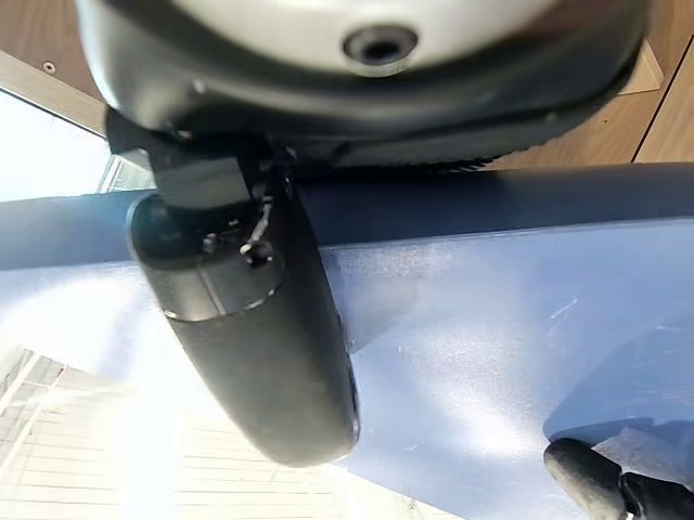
By my estimate, the spot at pixel x=608, y=290 is 8.2 cm from the camera.
By my estimate, the spot at pixel x=630, y=295 is 8.2 cm from the camera.
By my estimate, the spot at pixel x=23, y=267 is 9.4 cm from the camera.
By my estimate, the spot at pixel x=146, y=271 is 5.9 cm from the camera.
By my estimate, the spot at pixel x=131, y=275 is 9.1 cm from the camera.
By my estimate, the spot at pixel x=656, y=365 is 9.7 cm from the camera.
From the lens, the spot at pixel x=540, y=284 is about 8.1 cm away.
